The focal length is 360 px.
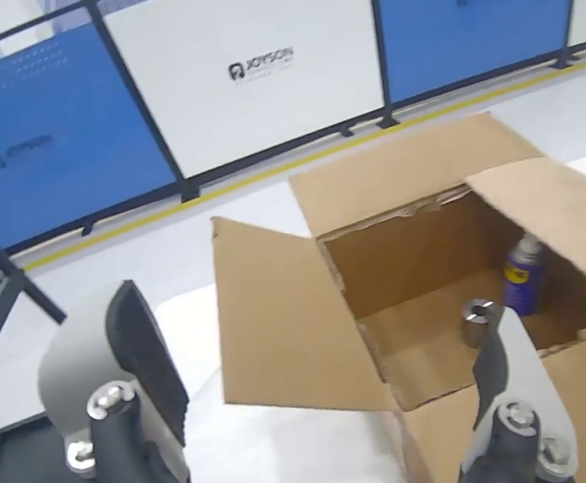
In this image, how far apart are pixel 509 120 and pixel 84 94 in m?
2.46

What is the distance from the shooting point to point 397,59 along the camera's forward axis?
2.43 metres

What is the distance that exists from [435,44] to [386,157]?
2411 millimetres

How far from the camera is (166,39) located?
83.46 inches

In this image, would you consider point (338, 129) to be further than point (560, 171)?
Yes

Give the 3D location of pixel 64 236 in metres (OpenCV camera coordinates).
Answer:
(-1.544, -0.033, 2.502)

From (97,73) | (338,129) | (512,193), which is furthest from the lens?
(338,129)

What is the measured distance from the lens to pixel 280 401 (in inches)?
8.51

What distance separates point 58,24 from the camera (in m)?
1.98

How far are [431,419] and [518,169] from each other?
322mm

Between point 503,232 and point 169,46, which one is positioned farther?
point 169,46

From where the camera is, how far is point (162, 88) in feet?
7.31

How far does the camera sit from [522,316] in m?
0.42

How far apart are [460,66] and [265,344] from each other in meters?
2.85

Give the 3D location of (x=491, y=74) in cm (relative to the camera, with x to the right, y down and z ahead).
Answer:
(140.1, -119.0, 258.7)

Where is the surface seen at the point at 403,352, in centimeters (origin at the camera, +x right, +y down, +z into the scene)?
(14.2, 14.1, 43.9)

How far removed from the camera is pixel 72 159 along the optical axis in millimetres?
2242

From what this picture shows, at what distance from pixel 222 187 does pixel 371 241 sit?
2157 mm

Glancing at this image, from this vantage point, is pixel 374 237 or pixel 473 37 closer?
pixel 374 237

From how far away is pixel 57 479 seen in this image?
2.169 feet

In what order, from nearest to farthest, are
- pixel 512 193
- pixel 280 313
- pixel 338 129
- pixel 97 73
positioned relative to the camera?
pixel 280 313, pixel 512 193, pixel 97 73, pixel 338 129

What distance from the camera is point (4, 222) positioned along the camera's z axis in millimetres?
2267

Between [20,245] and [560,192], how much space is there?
2879 mm
